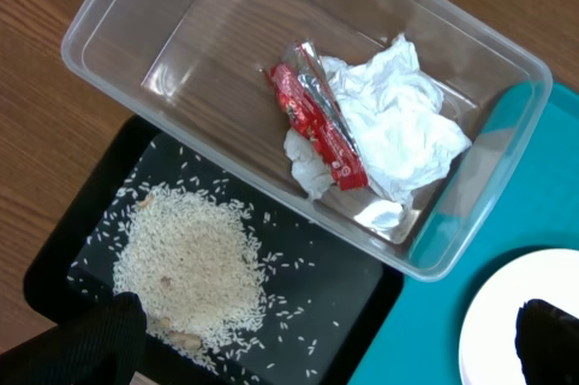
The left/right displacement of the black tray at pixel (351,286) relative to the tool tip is 17 mm right.
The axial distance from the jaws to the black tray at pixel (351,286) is 211 mm.
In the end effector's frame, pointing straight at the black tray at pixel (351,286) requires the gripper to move down.
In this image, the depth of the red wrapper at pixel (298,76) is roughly 322 mm.
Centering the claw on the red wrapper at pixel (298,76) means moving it 29 mm left and 6 mm up.
